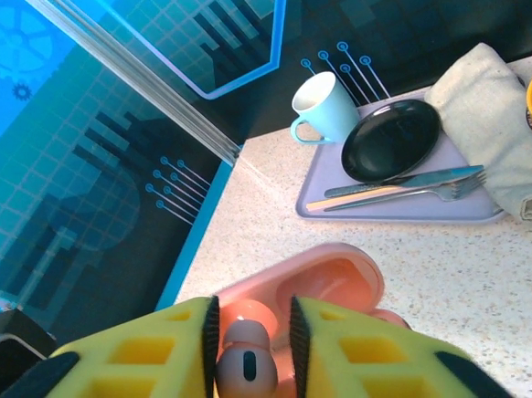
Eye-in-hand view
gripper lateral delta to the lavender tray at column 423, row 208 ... Right by 0.215 m.
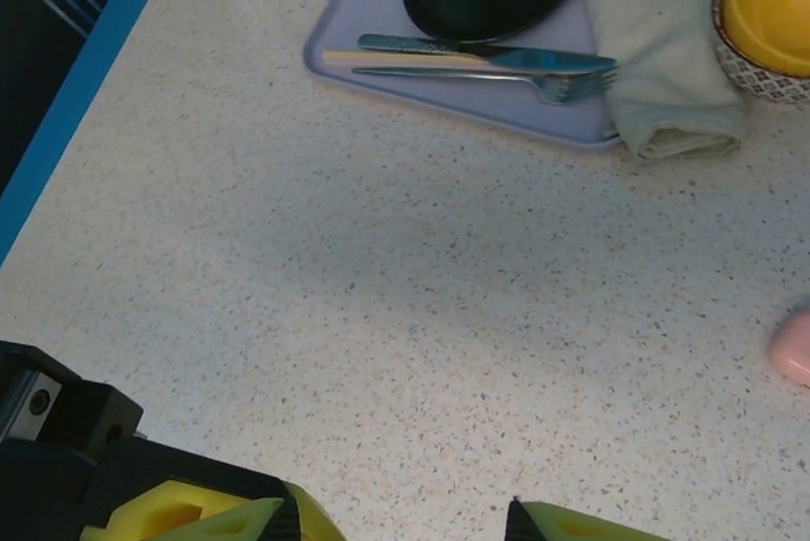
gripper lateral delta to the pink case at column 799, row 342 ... Right by 0.234 m.
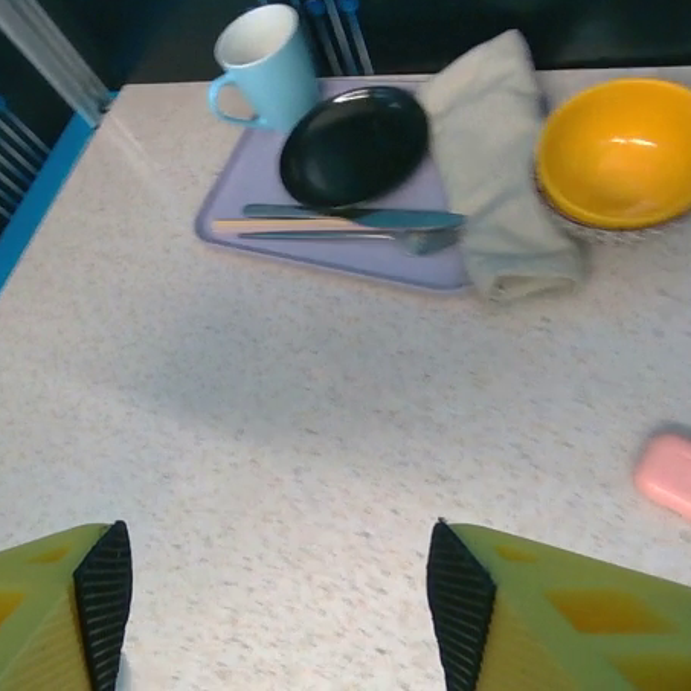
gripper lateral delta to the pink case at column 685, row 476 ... Right by 0.242 m.
